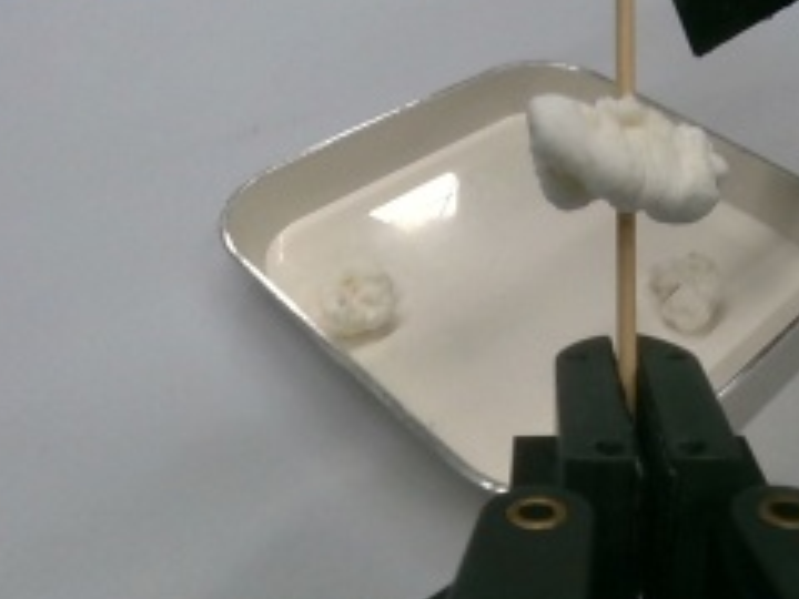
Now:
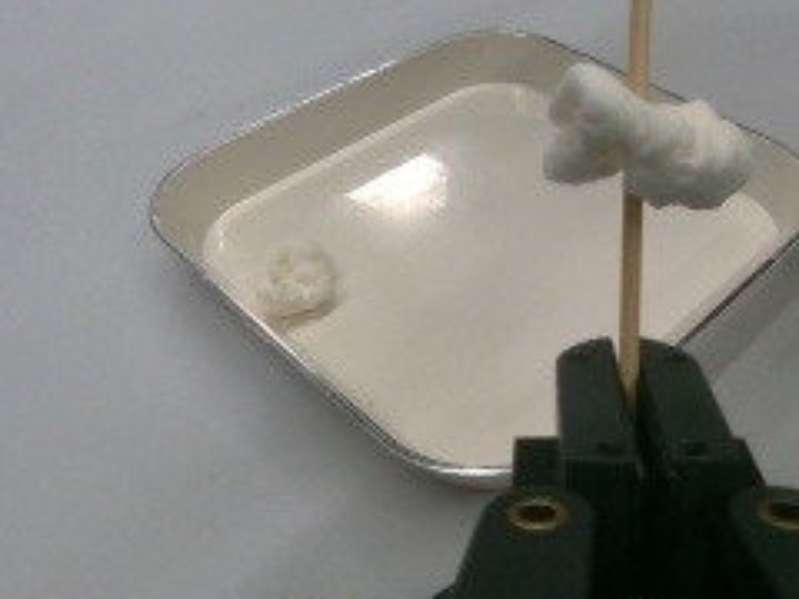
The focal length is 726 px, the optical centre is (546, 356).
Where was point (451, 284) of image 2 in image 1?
[506, 310]
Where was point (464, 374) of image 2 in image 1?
[520, 398]
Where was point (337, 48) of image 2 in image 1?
[389, 70]
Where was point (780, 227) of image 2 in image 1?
out of view
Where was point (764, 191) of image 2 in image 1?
out of view
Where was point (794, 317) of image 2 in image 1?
out of view
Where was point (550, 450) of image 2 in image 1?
on the gripper
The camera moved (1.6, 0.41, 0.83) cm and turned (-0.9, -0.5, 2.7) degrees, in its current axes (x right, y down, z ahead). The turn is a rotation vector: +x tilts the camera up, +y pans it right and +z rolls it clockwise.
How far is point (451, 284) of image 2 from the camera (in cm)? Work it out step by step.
In image 1: (506, 310)
Lens distortion: small
With the camera's turn undone = (506, 310) rotated by (0.9, 0.5, -2.7) degrees = (510, 300)
Disparity in x = 510 − 451 = 59 px
Pixels from centre = 510 − 546 = -36 px
Depth = (focal length × move right − pixels from centre × move ahead) ÷ disparity = (726 × 1.6 − (-36) × 0.83) ÷ 59 = (1161.6 − (-29.88)) ÷ 59 = 1191.48 ÷ 59 = 20.2 cm
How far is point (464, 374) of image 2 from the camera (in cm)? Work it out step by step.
In image 1: (520, 398)
Lens distortion: small
With the camera's turn undone = (520, 398) rotated by (0.9, 0.5, -2.7) degrees = (528, 388)
Disparity in x = 528 − 464 = 64 px
Pixels from centre = 528 − 546 = -18 px
Depth = (focal length × move right − pixels from centre × move ahead) ÷ disparity = (726 × 1.6 − (-18) × 0.83) ÷ 64 = (1161.6 − (-14.94)) ÷ 64 = 1176.54 ÷ 64 = 18.4 cm
